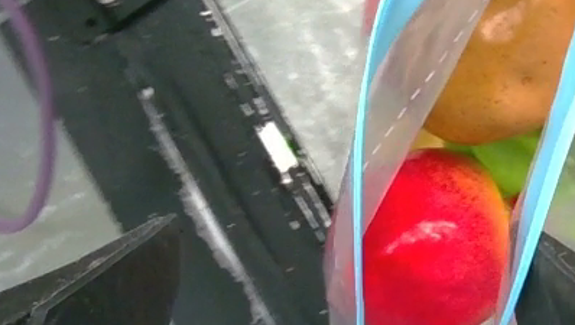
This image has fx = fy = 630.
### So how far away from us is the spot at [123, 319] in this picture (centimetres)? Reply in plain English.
12.1 cm or so.

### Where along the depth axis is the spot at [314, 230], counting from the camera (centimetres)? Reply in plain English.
About 37.2 cm.

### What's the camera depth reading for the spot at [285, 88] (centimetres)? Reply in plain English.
It's 38.1 cm away.

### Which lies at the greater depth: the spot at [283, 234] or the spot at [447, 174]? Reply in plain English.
The spot at [283, 234], it's more distant.

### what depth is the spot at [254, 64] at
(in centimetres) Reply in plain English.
38.6 cm, roughly.

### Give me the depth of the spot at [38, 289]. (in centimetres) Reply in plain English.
Estimated at 10.4 cm.

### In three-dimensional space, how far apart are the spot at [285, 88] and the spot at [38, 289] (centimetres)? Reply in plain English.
Roughly 28.7 cm in a straight line.

